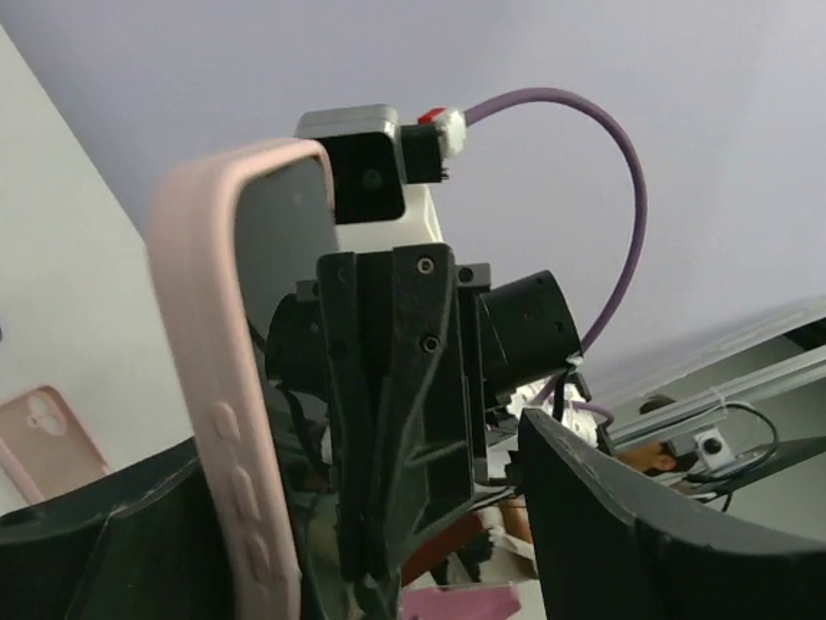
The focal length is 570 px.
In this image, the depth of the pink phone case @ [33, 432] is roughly 443 millimeters.
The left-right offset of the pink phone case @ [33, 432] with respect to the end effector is 300 millimeters left.
